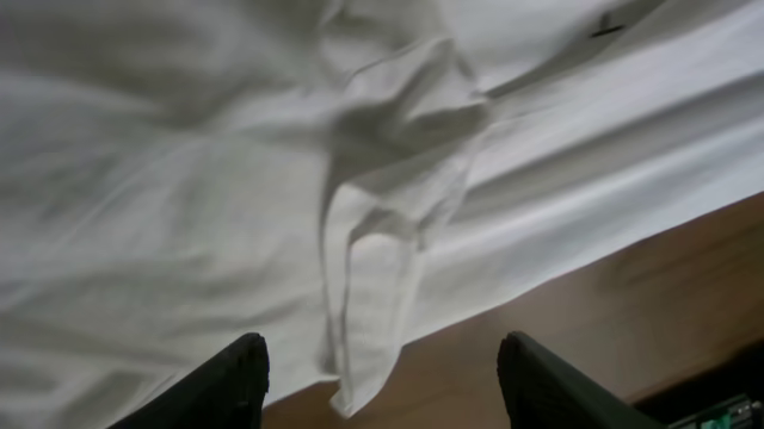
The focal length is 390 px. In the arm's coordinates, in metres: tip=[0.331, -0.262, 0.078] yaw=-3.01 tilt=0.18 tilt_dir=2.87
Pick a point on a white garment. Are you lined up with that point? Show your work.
White garment: pixel (253, 143)
Where the gripper would land: (353, 203)
Gap right in the image ~ -0.036 m
Gap up in the image ~ 0.028 m
Image right, in the arm's axes = (cos(yaw), sin(yaw)) = (cos(-3.01), sin(-3.01)) = (-0.991, -0.131)
Image up, in the arm's axes = (-sin(yaw), cos(yaw)) = (0.131, -0.991)
Move = gap right * image right + gap up * image up = -0.036 * (-0.991, -0.131) + 0.028 * (0.131, -0.991) = (0.039, -0.023) m
New position = tip + move = (0.331, -0.262) + (0.039, -0.023) = (0.370, -0.285) m
Distance to move = sqrt(0.039**2 + (-0.023)**2) = 0.045 m
Lined up (within 0.02 m)? 0.045 >= 0.02, so no
